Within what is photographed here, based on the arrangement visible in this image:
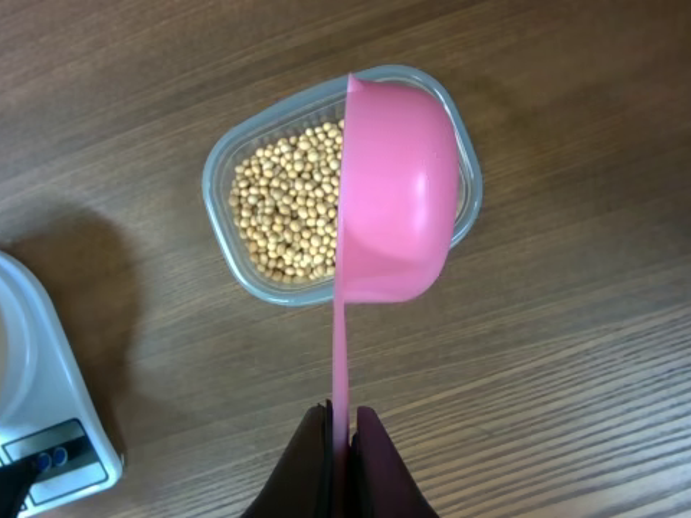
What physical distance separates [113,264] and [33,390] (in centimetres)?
10.9

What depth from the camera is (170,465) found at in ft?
1.193

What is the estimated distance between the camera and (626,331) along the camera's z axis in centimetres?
33.7

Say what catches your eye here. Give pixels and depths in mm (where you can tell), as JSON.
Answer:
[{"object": "pink scoop", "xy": [393, 194]}, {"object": "beans", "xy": [287, 202], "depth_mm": 288}]

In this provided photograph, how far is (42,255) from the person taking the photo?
0.366m

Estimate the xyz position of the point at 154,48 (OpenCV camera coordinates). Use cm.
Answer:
(-14.7, -16.2, 35.6)

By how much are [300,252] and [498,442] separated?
0.206m

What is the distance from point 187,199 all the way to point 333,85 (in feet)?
0.491

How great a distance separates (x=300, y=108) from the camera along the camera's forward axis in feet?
0.920

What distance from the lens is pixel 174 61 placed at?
35.5 centimetres

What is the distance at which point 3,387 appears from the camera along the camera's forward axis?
32.0 cm

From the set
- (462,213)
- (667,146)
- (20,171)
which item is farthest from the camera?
(20,171)

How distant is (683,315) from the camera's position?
333mm

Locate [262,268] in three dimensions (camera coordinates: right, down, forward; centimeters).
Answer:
(-5.2, 0.6, 29.5)

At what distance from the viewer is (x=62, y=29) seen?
36.1 centimetres

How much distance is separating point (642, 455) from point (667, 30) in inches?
12.03

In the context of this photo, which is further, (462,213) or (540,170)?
(540,170)
